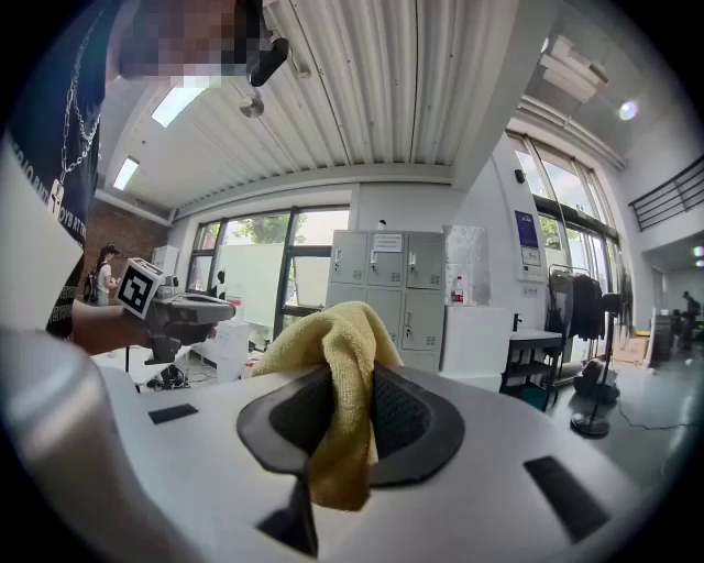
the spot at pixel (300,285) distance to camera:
228.8 cm.
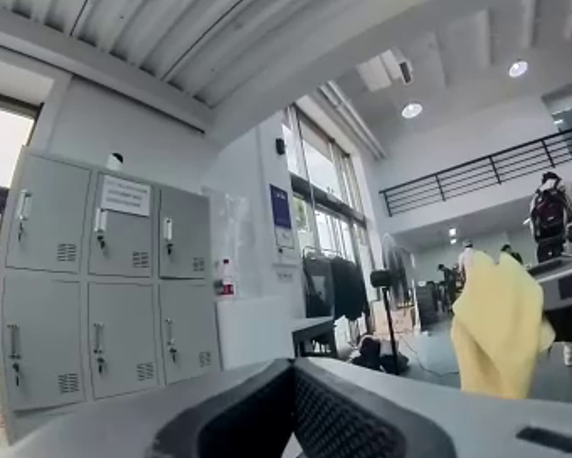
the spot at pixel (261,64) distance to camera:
177.5 cm.
